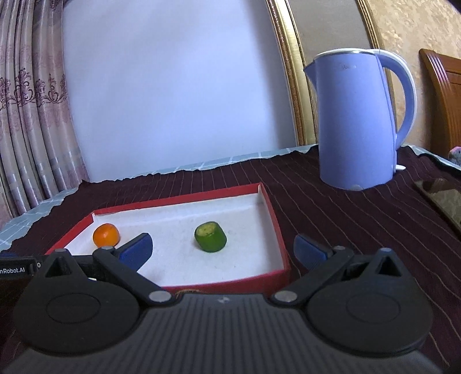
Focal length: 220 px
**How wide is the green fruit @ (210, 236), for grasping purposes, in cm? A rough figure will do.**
3 centimetres

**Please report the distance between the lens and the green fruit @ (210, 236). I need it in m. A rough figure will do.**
0.24 metres

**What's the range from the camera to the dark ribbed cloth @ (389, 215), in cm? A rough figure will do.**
21 centimetres

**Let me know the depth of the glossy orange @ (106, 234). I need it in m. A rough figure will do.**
0.28 metres

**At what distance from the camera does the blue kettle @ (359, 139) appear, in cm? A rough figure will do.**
28 centimetres

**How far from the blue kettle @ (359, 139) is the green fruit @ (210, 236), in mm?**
262 millimetres

